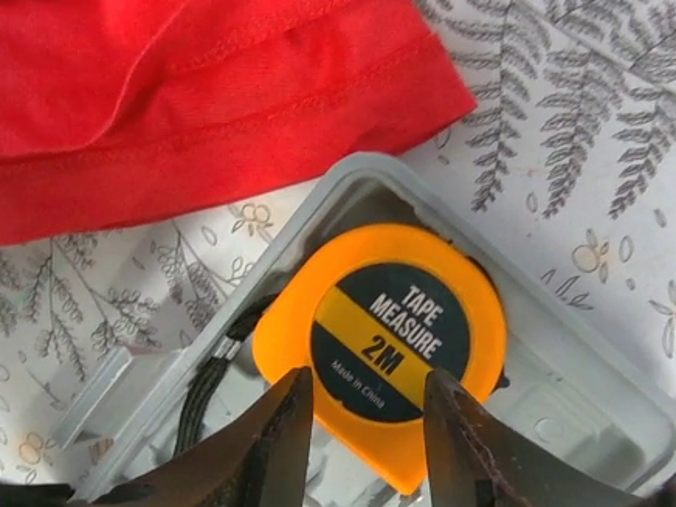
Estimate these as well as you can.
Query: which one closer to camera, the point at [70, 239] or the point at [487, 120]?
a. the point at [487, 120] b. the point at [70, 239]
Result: a
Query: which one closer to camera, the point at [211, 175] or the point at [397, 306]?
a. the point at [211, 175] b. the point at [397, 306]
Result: b
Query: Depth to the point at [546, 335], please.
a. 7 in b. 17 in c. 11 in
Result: a
